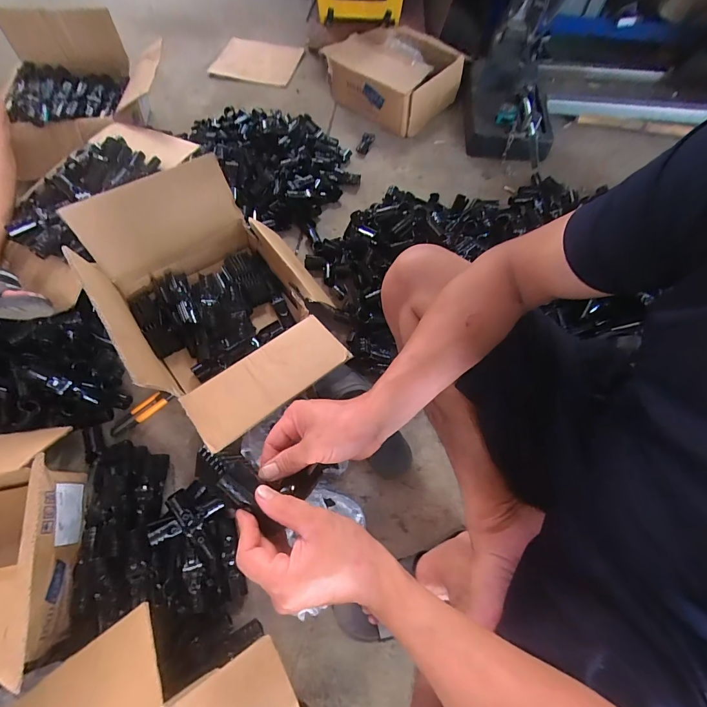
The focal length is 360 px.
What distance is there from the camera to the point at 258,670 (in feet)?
1.644

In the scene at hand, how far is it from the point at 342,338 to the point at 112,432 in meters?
0.534

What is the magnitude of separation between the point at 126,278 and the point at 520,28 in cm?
169.8

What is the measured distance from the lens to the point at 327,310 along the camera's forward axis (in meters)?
0.869

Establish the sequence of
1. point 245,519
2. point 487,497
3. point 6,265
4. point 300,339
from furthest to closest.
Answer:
point 6,265 > point 300,339 > point 487,497 > point 245,519

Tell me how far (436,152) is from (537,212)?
17.43 inches

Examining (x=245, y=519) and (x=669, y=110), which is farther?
(x=669, y=110)

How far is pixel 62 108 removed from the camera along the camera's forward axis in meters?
1.096

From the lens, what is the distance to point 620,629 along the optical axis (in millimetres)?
343

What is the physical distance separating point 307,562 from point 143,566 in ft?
1.621

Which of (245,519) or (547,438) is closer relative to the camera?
(245,519)

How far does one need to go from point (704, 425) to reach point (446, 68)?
1.423 meters

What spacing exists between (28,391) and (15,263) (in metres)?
0.334

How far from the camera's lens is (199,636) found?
590 millimetres

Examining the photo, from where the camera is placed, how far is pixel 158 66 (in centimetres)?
128.1

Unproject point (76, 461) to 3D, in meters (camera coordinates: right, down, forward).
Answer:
(-0.565, 0.220, 0.736)

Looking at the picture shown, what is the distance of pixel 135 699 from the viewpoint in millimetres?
457

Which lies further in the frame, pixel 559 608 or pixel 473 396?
pixel 473 396

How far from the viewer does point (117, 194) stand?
662mm

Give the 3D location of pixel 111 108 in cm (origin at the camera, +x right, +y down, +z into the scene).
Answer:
(-76.7, -77.8, 114.2)

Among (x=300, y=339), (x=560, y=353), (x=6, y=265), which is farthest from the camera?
(x=6, y=265)

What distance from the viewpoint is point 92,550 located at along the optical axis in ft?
2.015

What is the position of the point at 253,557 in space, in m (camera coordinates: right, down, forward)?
(-0.085, 0.173, 0.307)
